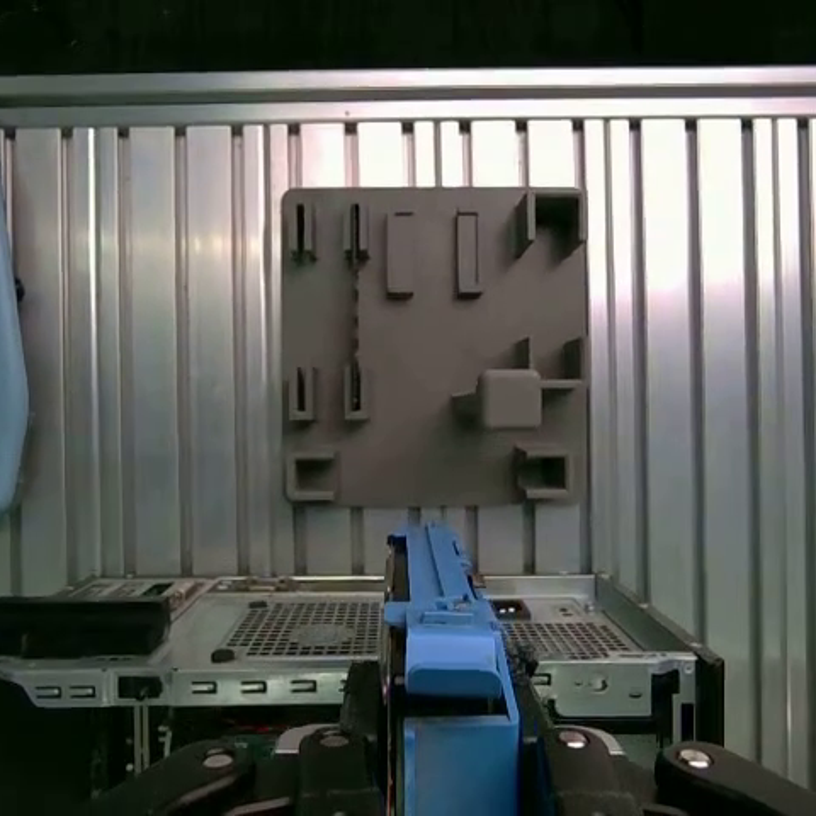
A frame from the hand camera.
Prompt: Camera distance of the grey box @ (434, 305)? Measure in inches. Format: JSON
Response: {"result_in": 17.9}

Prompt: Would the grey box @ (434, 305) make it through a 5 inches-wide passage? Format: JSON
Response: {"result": false}

